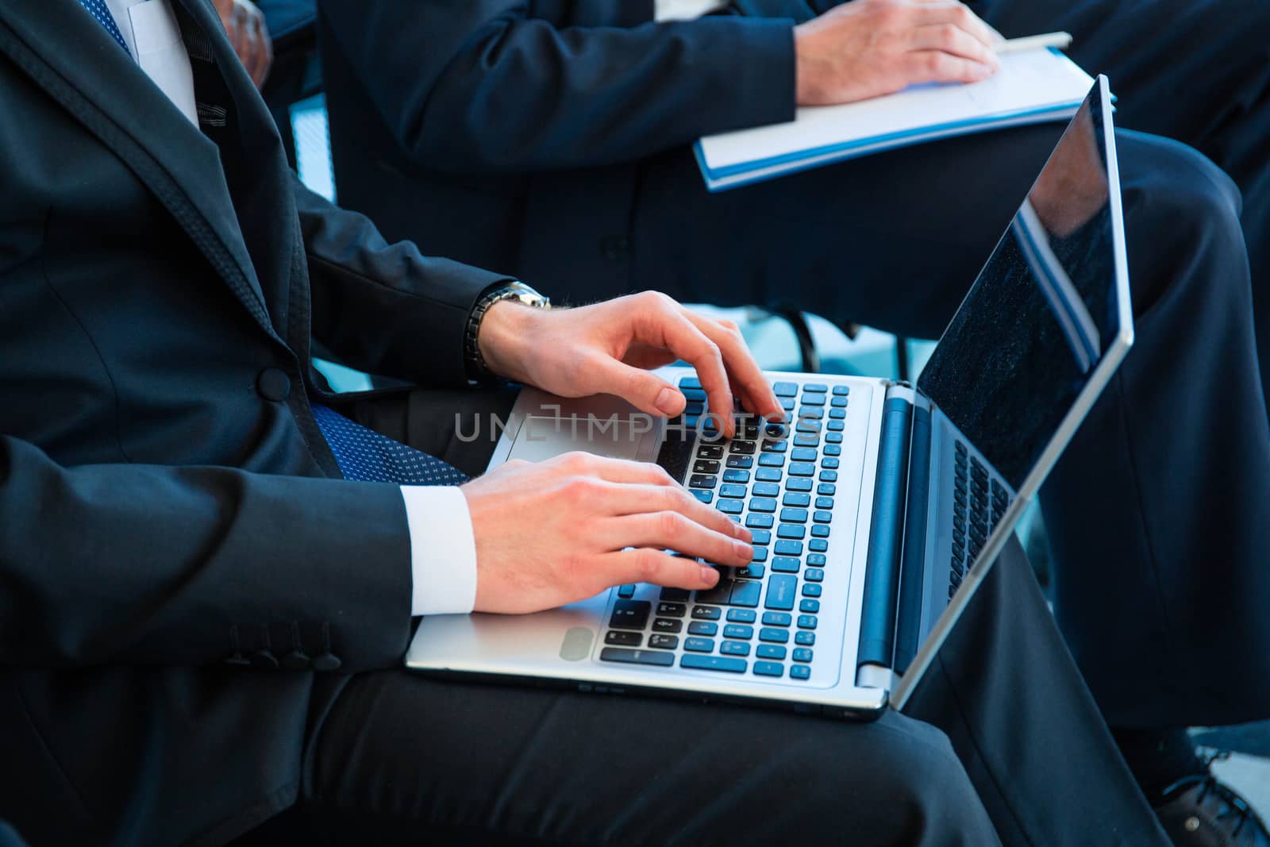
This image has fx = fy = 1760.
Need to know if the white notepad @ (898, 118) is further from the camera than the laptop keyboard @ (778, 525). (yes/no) yes
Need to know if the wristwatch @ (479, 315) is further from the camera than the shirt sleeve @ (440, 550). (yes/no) yes
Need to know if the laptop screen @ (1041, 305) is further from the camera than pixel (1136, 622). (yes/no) no
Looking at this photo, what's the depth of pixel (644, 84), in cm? roughly 119.3 centimetres
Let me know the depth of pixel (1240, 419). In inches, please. roughly 42.6 inches
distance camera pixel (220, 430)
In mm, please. roughly 924 millimetres
